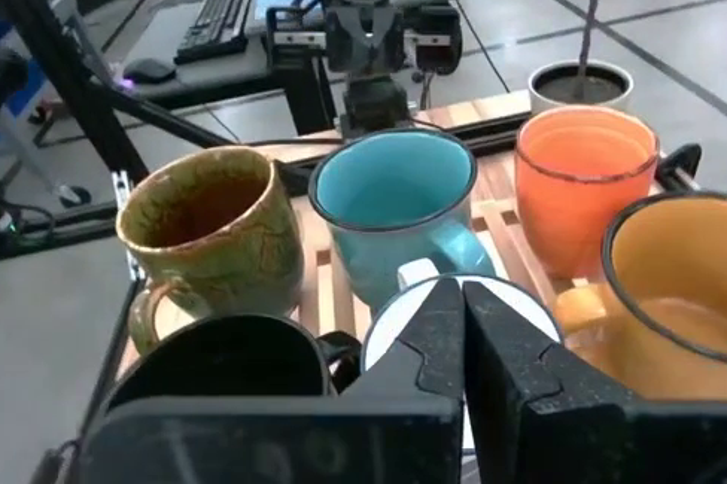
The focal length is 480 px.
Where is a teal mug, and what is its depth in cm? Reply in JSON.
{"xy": [391, 185], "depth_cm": 36.1}
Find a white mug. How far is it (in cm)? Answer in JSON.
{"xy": [417, 274], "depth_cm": 24.5}
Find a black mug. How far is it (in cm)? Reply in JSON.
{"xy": [239, 355], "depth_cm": 27.3}
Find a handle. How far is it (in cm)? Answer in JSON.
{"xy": [461, 247], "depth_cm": 28.2}
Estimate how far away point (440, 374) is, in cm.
6.4
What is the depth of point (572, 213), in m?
0.30
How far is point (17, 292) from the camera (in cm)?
180.6
